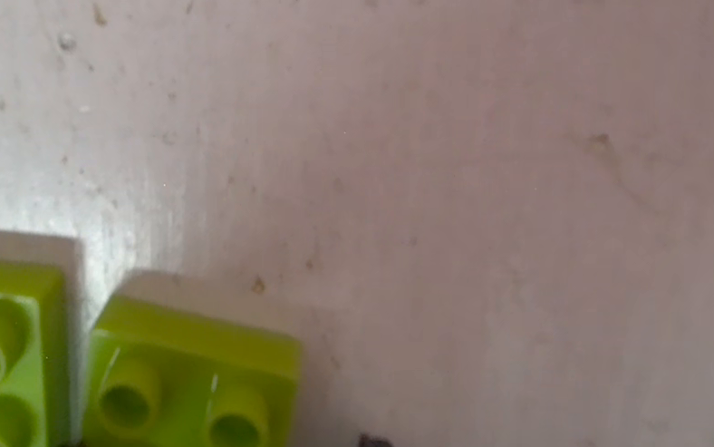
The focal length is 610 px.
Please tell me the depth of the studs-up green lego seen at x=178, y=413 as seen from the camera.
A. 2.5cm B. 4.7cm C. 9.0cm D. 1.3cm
C
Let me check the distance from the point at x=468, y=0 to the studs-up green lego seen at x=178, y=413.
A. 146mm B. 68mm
B
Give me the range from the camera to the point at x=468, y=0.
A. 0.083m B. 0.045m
A
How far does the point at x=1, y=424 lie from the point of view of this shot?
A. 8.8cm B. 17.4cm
A
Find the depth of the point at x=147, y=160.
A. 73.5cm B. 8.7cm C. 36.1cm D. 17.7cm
B
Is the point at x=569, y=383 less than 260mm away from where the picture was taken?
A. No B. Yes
B
